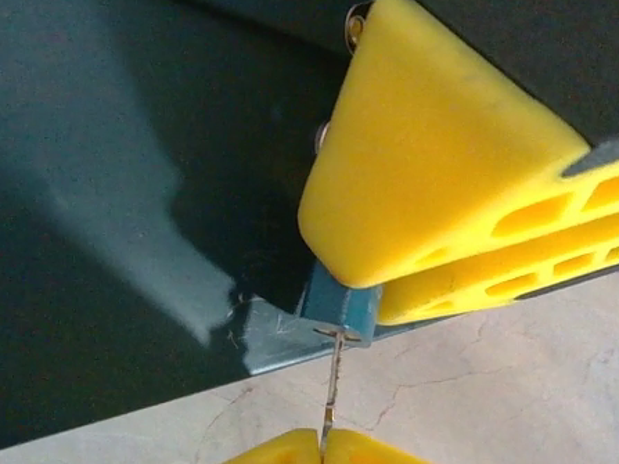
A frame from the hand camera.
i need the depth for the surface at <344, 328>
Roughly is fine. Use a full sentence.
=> The depth of the surface at <344, 328> is 8 centimeters.
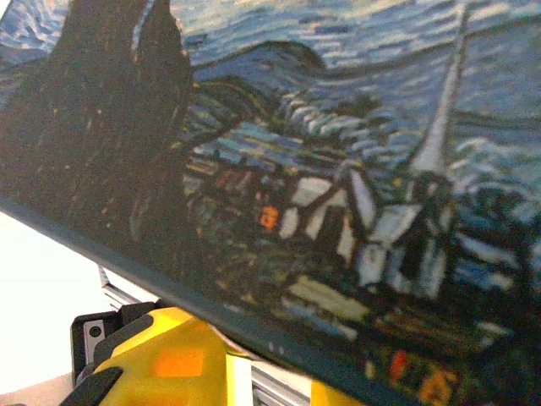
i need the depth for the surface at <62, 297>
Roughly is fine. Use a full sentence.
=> The depth of the surface at <62, 297> is 63 centimeters.
